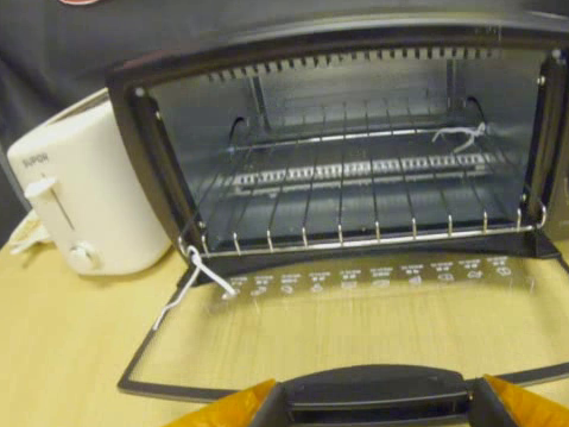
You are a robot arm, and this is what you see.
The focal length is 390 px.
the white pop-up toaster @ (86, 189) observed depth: 284 mm
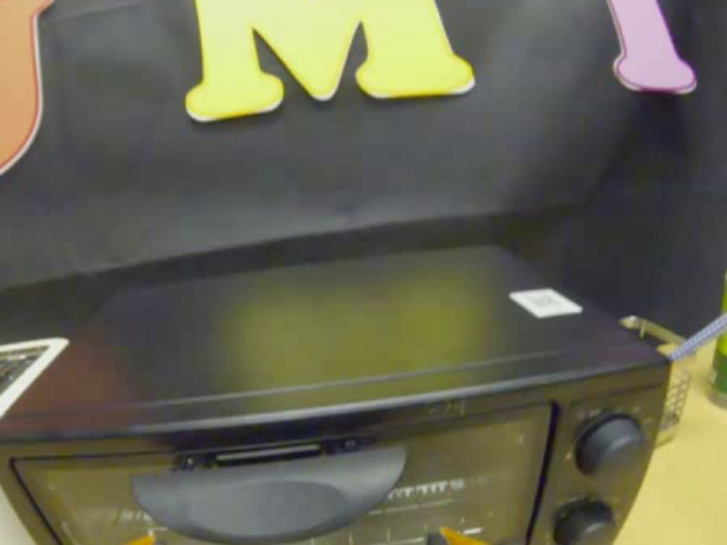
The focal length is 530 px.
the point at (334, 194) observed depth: 602 mm
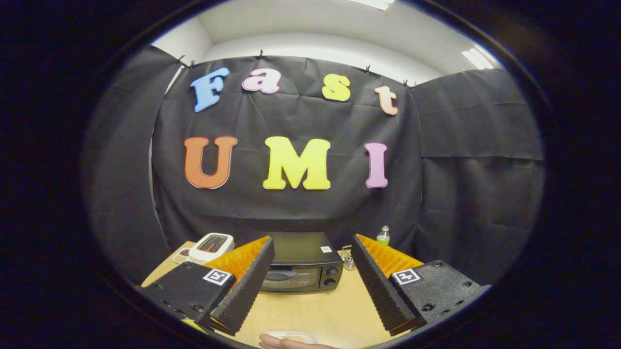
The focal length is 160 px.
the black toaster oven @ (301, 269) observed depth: 356 mm
